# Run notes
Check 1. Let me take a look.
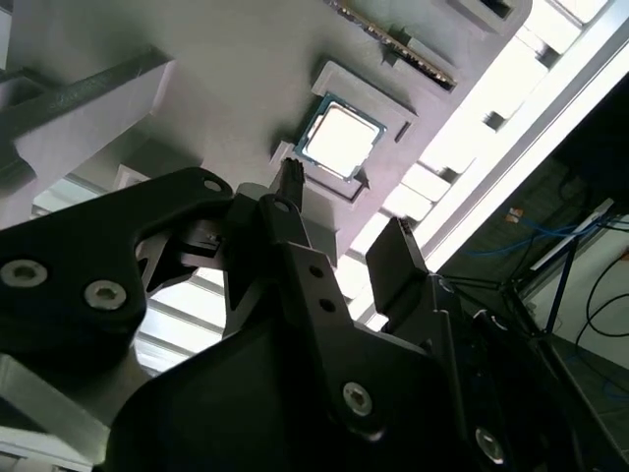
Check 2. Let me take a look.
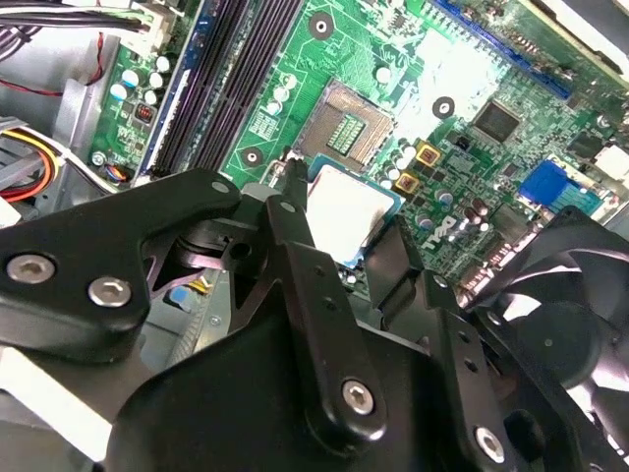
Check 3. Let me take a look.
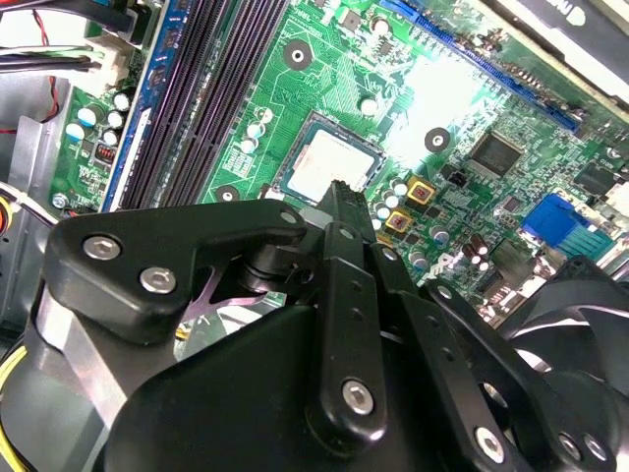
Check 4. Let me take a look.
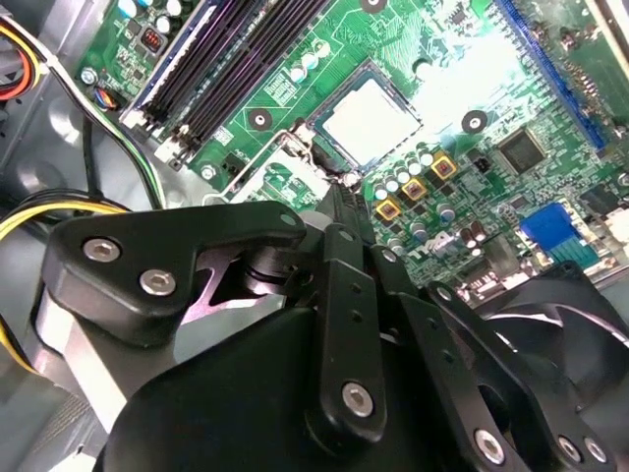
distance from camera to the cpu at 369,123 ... 18.8 cm
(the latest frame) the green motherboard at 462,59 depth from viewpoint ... 17.4 cm
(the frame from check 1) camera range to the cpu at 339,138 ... 20.8 cm
